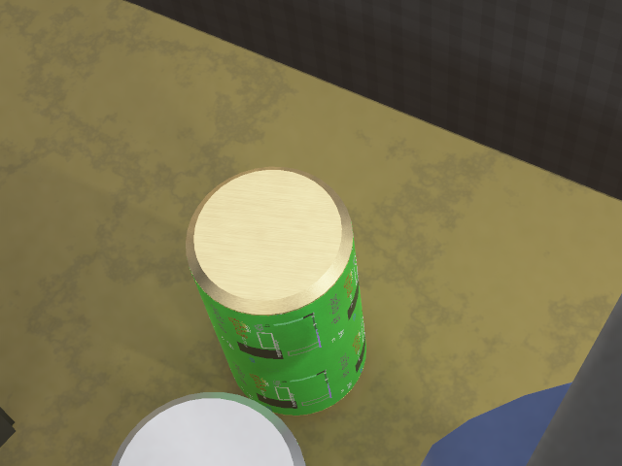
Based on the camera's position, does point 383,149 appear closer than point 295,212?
No

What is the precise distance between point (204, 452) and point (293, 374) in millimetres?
79

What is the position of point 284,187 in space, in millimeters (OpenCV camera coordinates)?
(-11, -18, 445)

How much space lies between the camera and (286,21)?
816 millimetres

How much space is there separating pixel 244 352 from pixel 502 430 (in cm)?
17.7

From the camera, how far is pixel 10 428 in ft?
1.74

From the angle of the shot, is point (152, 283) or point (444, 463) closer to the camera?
point (444, 463)

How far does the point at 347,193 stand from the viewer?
58.3 centimetres

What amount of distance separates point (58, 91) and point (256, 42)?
0.851ft

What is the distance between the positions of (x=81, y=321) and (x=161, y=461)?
6.67 inches

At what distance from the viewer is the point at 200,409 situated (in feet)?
1.37

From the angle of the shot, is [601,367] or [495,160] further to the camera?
[495,160]

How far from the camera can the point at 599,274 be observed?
0.55m

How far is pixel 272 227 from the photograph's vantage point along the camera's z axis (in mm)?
437

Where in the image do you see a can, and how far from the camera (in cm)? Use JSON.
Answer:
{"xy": [281, 287], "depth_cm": 42.4}

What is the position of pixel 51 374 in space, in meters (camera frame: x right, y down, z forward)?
(-0.127, 0.069, 0.549)

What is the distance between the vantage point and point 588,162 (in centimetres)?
76.7

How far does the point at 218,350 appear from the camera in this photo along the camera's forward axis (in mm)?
547
